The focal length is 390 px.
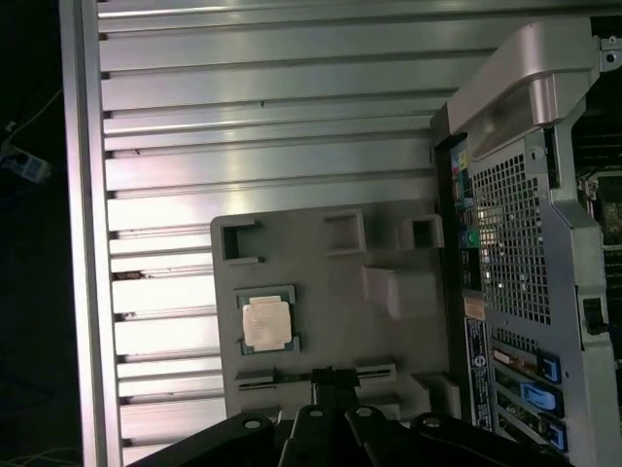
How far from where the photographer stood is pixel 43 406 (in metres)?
1.145

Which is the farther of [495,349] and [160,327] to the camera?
[160,327]

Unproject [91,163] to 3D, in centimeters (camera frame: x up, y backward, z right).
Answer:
(7.3, -37.2, -21.4)

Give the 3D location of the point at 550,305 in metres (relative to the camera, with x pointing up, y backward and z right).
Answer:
(-0.041, -0.232, 0.146)

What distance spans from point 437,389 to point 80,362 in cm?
33.6

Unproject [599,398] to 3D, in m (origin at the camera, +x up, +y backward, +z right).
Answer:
(-0.087, -0.207, 0.157)

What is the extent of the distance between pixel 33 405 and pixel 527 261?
1410 millimetres

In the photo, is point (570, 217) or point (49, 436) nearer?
point (570, 217)

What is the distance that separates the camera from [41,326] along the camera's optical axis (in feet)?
3.774

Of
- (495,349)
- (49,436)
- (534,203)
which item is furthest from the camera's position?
(49,436)

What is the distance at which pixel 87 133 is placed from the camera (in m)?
0.379

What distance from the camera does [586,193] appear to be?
363 millimetres

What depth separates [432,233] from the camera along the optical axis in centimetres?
34.5

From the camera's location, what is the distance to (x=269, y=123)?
0.380 m

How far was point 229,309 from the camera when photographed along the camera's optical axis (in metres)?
0.363

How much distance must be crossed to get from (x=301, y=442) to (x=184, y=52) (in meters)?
0.390

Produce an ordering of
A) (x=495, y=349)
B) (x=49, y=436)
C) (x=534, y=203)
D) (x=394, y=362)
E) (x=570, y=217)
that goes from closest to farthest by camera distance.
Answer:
(x=570, y=217)
(x=534, y=203)
(x=495, y=349)
(x=394, y=362)
(x=49, y=436)

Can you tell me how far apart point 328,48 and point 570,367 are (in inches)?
13.31

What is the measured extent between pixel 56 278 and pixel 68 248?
0.098m

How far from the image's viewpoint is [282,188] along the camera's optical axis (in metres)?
0.376

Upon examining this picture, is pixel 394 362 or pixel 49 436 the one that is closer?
pixel 394 362

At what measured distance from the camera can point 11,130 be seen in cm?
116.3

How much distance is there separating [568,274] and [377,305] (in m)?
0.179
